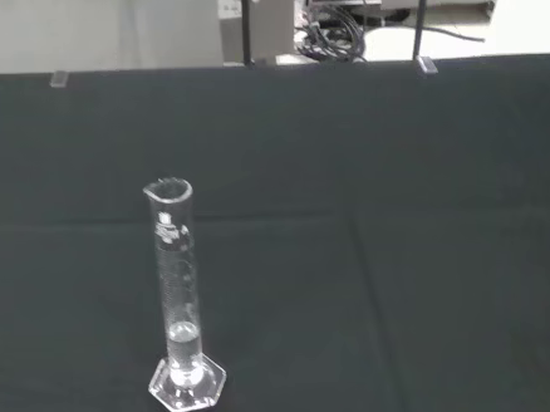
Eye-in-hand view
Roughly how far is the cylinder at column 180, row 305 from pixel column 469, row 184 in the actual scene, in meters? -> My estimate is 0.419 m.
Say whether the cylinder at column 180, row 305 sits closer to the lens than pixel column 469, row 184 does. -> Yes.
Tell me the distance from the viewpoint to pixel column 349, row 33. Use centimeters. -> The camera is 251.8 cm from pixel column 349, row 33.
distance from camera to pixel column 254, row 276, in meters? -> Pixel column 254, row 276 sits about 0.722 m away.
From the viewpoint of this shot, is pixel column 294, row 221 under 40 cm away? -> No.
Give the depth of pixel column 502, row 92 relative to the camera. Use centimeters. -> It's 101.2 cm away.
